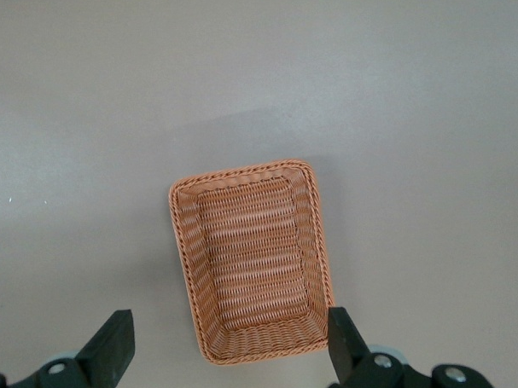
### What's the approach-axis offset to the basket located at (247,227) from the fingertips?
43.7 cm.

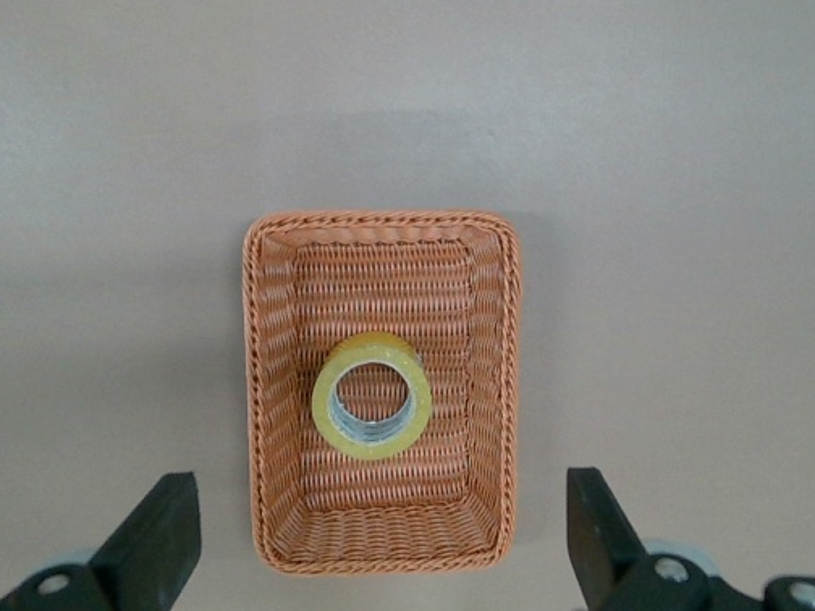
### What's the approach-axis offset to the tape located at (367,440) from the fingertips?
41.1 cm.

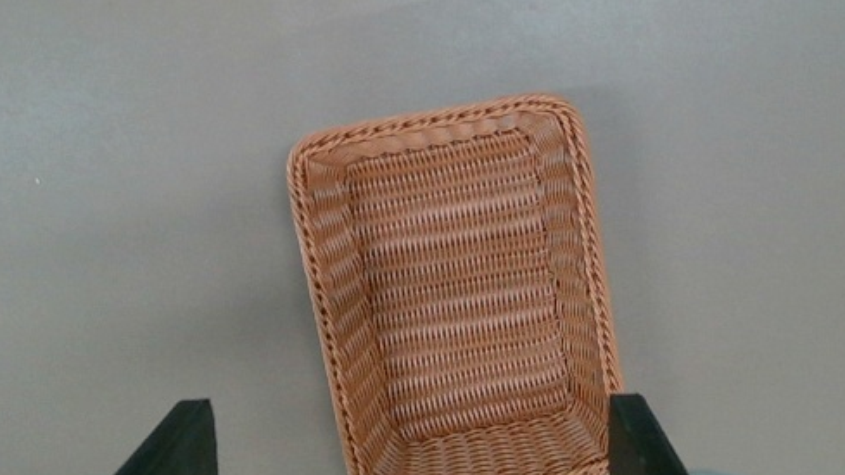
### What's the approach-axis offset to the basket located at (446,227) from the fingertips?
43.7 cm.

